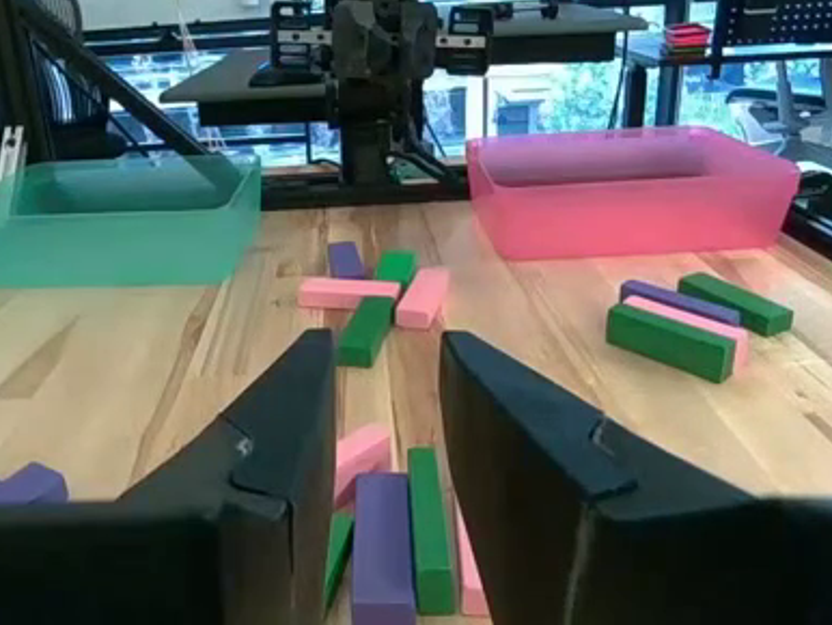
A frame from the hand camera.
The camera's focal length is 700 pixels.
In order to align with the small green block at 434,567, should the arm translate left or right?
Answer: right
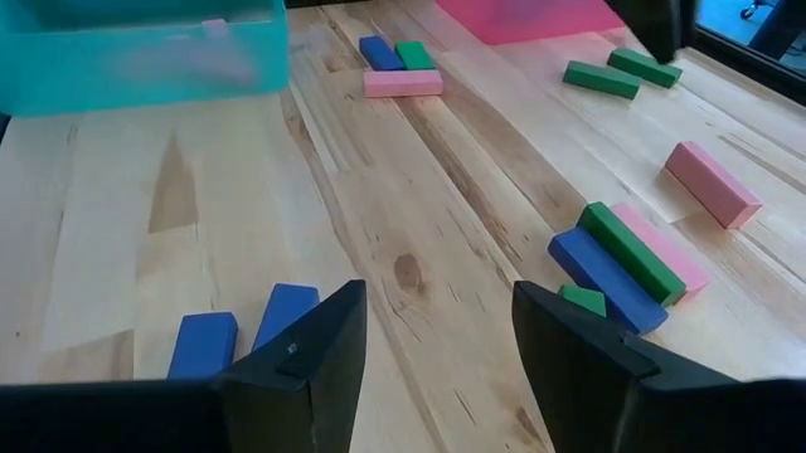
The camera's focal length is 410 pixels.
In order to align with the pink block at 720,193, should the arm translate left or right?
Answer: right
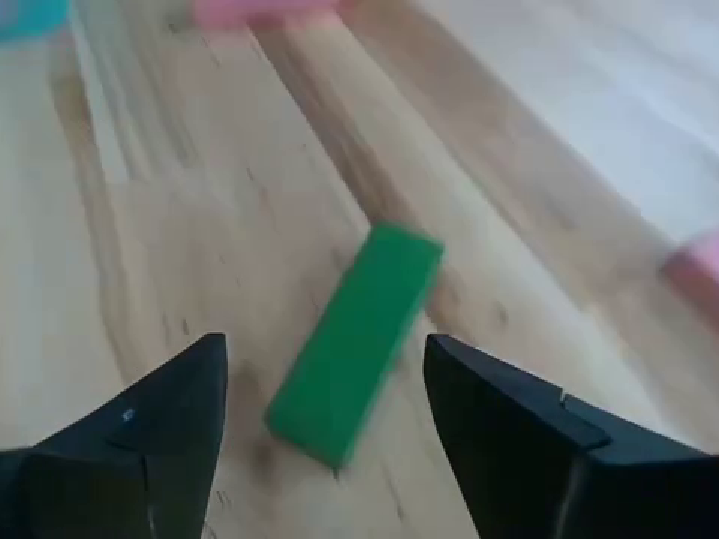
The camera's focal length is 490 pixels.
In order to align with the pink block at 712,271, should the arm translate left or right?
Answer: right
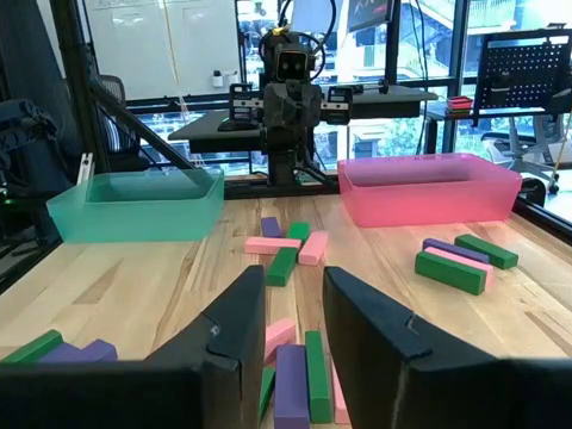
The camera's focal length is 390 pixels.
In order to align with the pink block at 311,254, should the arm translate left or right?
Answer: right
